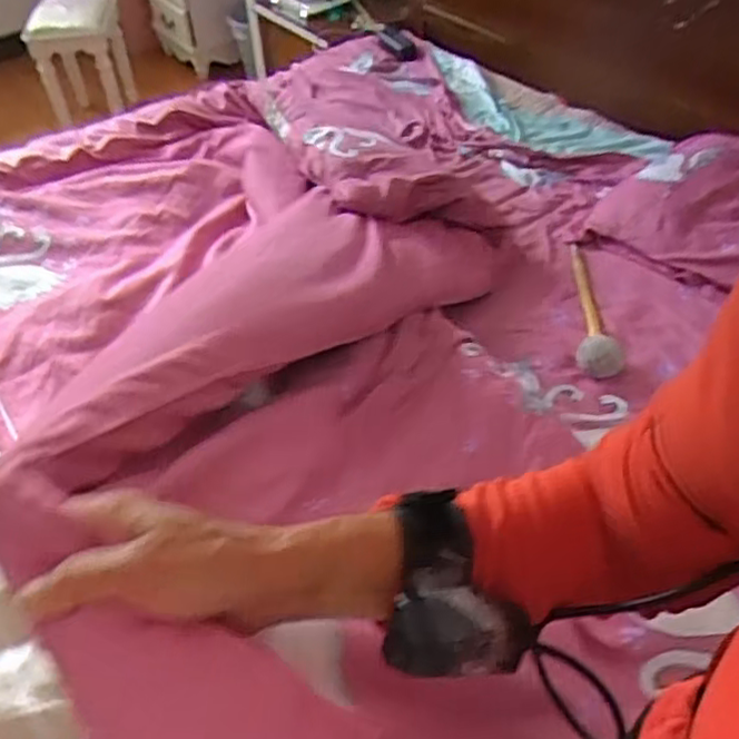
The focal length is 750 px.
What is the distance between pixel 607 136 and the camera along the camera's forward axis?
2.036 meters

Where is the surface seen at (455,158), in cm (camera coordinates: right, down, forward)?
(22.5, -54.9, 196.2)

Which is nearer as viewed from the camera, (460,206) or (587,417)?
(587,417)

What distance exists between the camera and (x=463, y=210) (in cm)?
157.0

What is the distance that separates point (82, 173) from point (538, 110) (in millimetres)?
1290

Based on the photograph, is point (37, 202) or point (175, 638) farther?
point (37, 202)

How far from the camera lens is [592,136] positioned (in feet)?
6.718

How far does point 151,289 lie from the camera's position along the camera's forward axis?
4.602 feet

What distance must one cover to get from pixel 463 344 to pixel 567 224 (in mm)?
613

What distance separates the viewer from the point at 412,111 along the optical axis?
2.195 m

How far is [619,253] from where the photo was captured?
5.043 ft

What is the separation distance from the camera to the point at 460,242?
149.5cm

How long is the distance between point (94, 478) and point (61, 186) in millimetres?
1463

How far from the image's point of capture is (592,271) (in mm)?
1515

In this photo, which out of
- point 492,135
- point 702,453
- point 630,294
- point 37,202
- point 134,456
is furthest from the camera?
point 492,135

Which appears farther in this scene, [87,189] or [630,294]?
[87,189]

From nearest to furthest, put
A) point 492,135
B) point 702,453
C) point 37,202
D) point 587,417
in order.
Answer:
1. point 702,453
2. point 587,417
3. point 37,202
4. point 492,135

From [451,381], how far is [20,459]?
2.521 feet

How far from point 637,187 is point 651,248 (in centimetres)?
27.3

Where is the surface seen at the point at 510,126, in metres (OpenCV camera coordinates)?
(0.398, -0.687, 2.130)

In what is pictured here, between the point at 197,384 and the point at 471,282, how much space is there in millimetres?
931

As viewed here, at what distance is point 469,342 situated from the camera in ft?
4.072

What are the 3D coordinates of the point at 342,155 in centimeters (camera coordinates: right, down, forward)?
(-5.8, -45.4, 159.8)
